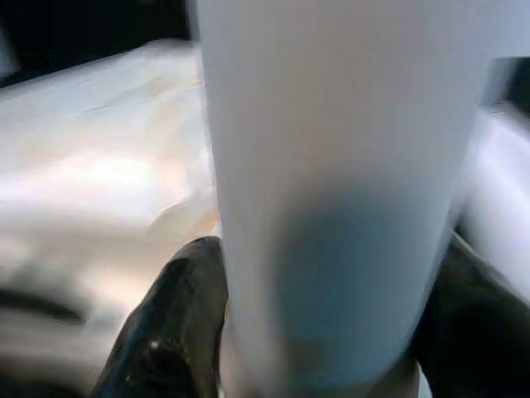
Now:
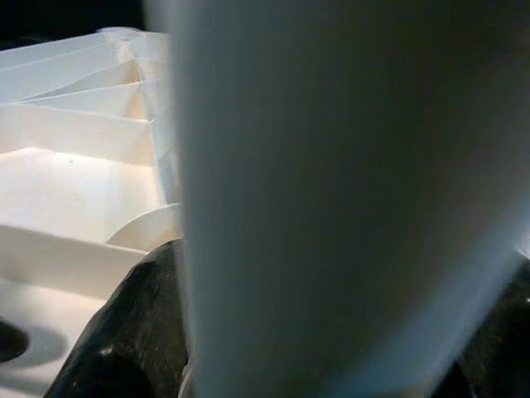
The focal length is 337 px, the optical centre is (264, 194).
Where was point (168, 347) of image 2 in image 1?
on the gripper
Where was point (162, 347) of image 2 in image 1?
on the gripper
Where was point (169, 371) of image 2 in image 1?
on the gripper
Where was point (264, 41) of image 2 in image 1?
out of view
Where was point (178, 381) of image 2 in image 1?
on the gripper
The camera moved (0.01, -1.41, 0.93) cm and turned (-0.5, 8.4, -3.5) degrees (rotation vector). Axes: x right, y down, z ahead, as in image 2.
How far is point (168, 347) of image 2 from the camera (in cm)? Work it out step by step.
Match in image 1: it moves with the camera, so can't triangulate
Depth ≈ 6.5 cm
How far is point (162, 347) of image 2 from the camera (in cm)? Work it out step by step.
Match in image 1: it moves with the camera, so can't triangulate
Depth ≈ 6.3 cm
